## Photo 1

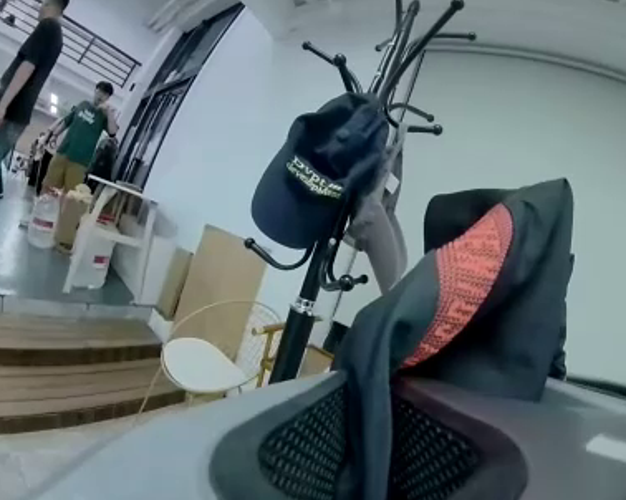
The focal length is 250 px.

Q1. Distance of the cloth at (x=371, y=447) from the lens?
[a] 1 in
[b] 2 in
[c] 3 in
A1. c

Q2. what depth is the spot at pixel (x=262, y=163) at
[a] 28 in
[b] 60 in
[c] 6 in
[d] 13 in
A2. b

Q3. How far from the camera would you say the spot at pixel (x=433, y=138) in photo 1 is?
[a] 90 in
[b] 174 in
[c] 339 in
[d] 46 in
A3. d

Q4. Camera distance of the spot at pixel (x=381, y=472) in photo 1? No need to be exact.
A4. 3 in

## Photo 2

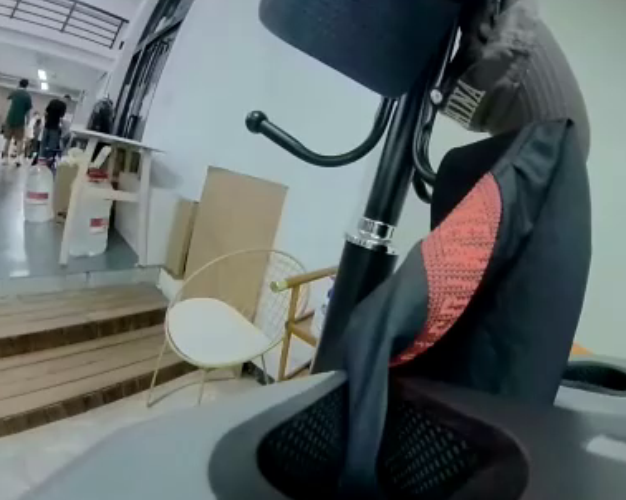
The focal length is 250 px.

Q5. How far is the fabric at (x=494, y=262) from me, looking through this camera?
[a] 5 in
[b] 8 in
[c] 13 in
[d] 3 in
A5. d

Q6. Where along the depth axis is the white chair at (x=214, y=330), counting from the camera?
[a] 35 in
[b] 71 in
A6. a

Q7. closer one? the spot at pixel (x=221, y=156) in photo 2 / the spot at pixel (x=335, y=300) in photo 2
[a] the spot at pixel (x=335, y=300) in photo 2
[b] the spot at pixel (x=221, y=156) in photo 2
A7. a

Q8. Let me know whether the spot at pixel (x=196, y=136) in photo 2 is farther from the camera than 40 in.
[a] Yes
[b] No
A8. a

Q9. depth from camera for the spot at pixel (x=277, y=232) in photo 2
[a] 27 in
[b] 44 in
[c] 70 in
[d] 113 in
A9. b

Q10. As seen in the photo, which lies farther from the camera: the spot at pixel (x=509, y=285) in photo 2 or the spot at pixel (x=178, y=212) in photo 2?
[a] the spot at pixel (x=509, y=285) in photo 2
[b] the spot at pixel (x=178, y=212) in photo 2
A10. b

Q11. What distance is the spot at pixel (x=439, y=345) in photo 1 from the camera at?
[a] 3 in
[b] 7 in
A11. a

